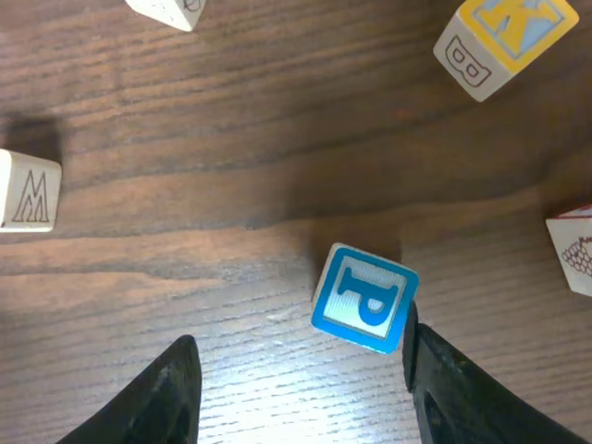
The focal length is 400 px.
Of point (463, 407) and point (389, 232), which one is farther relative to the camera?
point (389, 232)

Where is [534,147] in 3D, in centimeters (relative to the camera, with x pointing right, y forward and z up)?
(9.7, 16.2, 3.0)

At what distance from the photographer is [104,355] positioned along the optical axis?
17.0 centimetres

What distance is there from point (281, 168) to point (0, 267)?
130 mm

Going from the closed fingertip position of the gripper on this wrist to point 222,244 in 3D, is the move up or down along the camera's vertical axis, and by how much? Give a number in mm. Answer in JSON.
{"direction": "up", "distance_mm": 25}

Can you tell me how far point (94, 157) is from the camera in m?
0.17

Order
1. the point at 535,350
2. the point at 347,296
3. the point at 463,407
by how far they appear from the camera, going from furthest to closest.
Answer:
the point at 535,350, the point at 347,296, the point at 463,407

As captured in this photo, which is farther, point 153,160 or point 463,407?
point 153,160

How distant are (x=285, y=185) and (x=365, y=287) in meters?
0.06

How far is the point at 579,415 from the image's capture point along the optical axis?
0.16 metres

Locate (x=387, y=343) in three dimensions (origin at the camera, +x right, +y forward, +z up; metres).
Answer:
(0.031, 0.133, -0.040)

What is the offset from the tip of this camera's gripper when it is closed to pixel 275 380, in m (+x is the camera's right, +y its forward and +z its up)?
(-0.008, 0.070, -0.031)

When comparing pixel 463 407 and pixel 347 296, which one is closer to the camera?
pixel 463 407

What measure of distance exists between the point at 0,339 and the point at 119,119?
4.30 inches

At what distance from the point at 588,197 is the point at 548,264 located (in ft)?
0.10

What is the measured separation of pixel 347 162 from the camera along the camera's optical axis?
0.17 metres

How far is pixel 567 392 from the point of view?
15.9 cm

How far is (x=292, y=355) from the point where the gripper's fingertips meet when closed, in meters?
0.07

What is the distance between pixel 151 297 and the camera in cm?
16.9

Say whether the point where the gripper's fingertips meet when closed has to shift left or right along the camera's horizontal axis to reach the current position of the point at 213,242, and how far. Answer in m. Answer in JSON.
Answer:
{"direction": "left", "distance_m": 0.034}

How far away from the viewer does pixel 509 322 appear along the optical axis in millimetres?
161

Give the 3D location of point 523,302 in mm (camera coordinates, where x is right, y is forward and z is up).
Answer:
(92, 161, -32)

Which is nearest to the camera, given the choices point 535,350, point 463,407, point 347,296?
point 463,407

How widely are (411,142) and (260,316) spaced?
95mm

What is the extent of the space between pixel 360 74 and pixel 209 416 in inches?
6.15

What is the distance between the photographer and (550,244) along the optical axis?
0.16 m

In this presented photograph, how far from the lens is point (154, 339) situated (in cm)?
16.9
